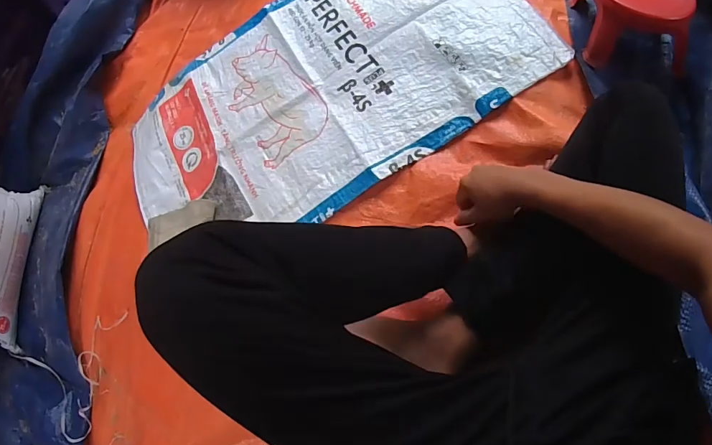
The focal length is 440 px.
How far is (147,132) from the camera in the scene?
899 millimetres

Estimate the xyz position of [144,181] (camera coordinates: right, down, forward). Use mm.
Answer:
(-449, -87, 857)

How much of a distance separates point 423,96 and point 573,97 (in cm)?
26.3

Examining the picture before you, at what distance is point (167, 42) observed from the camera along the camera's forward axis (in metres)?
1.06

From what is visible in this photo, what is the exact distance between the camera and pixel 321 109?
0.80m

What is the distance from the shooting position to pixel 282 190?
777mm

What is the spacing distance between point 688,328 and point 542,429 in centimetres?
23.3

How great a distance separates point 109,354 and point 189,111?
0.56 metres

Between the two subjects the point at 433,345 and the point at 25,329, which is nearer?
the point at 433,345

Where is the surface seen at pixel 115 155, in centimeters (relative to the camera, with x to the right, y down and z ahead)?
(-60.2, -16.7, 97.5)

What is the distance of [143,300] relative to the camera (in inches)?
13.24

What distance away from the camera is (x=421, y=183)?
27.56 inches

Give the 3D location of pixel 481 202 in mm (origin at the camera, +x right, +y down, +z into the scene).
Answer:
(155, -26, 534)

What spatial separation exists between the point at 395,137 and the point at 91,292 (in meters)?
0.74

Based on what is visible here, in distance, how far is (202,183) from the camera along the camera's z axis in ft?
2.73

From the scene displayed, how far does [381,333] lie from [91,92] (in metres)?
1.00

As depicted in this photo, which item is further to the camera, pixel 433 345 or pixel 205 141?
pixel 205 141

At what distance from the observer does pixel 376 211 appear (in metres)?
0.72

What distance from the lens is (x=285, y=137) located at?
0.81 meters

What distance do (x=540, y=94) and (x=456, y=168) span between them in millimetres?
193
